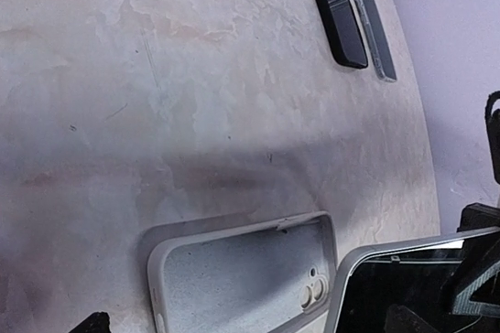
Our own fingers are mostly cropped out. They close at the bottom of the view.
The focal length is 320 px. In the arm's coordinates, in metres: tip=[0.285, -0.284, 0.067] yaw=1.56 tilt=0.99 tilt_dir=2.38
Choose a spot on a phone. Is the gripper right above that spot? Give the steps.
Phone: at (370, 19)
Going straight down, the gripper lands at: (154, 304)
Offset right in the picture ≈ 0.305 m
Offset up in the picture ≈ 0.319 m
Picture right, in the arm's axes = (cos(yaw), sin(yaw)) = (cos(1.56), sin(1.56)) = (0.011, 1.000)
Picture up, in the arm's axes = (-sin(yaw), cos(yaw)) = (-1.000, 0.011)
Move = offset right × picture right + offset up × picture up = 0.305 × (0.011, 1.000) + 0.319 × (-1.000, 0.011) = (-0.316, 0.309) m
New position = tip + move = (0.285, -0.284) + (-0.316, 0.309) = (-0.031, 0.025) m
Length of the move = √((-0.316)² + 0.309²) = 0.442 m
Lined up (within 0.02 m)? 0.442 ≥ 0.02, so no
